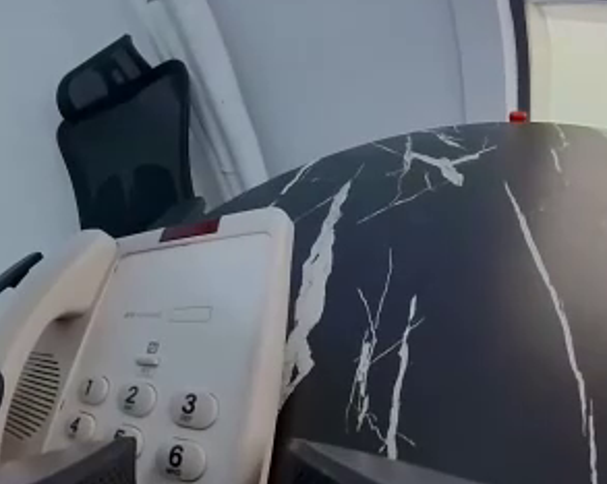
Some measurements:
- What's farther from the viewpoint: pixel (220, 416) or pixel (59, 168)?
- pixel (59, 168)
- Quick check: how far is pixel (357, 348) from pixel (59, 168)?
- roughly 115.8 cm
- What's the camera's distance to pixel (355, 383)?
- roughly 15.1 cm
- What depth would a depth sensor at the camera report for pixel (357, 348)?
- roughly 16.7 cm
- What's the additional depth of pixel (123, 50) compared with pixel (371, 180)?
- roughly 47.9 cm
- Say how far pixel (371, 180) is from pixel (355, 383).
- roughly 20.8 cm
